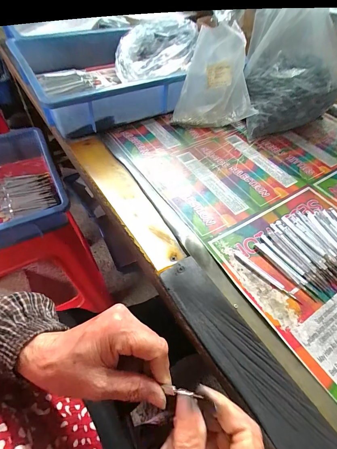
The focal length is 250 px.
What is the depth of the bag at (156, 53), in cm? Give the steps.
Edges: (115, 55), (196, 40)
Real size ≈ 19.0 cm
Size in the image = √((196 - 115)² + (55 - 40)²) = 82 px
Distance = focal length × real size / size in the image = 250 × 19.0 / 82 = 57.9 cm
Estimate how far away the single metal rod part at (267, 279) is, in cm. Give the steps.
Edges: (233, 252), (299, 303)
Real size ≈ 10.2 cm
Size in the image = √((299 - 233)² + (303 - 252)²) = 83 px
Distance = focal length × real size / size in the image = 250 × 10.2 / 83 = 30.7 cm
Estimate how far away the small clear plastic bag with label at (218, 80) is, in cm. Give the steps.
Edges: (220, 23), (219, 127)
Real size ≈ 18.7 cm
Size in the image = √((220 - 219)² + (127 - 23)²) = 104 px
Distance = focal length × real size / size in the image = 250 × 18.7 / 104 = 45.0 cm
